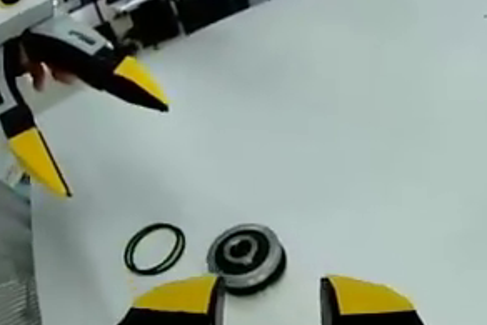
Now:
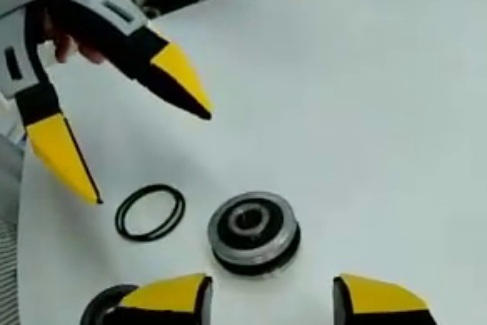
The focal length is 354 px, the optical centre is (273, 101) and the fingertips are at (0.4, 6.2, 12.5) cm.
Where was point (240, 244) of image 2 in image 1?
[235, 270]
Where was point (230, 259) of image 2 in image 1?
[227, 283]
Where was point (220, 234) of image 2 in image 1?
[218, 262]
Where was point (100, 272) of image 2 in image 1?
[115, 303]
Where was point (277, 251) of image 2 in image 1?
[266, 272]
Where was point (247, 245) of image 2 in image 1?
[241, 271]
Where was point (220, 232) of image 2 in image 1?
[218, 261]
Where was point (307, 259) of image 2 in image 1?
[293, 280]
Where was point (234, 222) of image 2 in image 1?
[228, 252]
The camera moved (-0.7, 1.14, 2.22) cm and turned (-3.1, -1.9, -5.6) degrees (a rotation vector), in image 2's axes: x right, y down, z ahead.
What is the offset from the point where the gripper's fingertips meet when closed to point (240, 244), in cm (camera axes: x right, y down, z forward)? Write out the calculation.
Same point in image 1: (235, 270)
Lens distortion: too large to triangulate
Depth by eye ≈ 14.7 cm
Right of the camera ≈ -1.4 cm
Down from the camera ≈ 6.3 cm
From the fingertips = (right, down, depth) − fingertips = (-1.4, 6.3, 14.7) − (0.4, 6.2, 12.5) = (-1.8, 0.1, 2.2) cm
Would the fingertips close on that exact spot? no
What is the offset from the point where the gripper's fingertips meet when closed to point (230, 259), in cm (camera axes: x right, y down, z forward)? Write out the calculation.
Same point in image 1: (227, 283)
Lens distortion: too large to triangulate
Depth by eye ≈ 14.5 cm
Right of the camera ≈ -1.9 cm
Down from the camera ≈ 7.0 cm
From the fingertips = (right, down, depth) − fingertips = (-1.9, 7.0, 14.5) − (0.4, 6.2, 12.5) = (-2.3, 0.8, 2.0) cm
Would the fingertips close on that exact spot? no
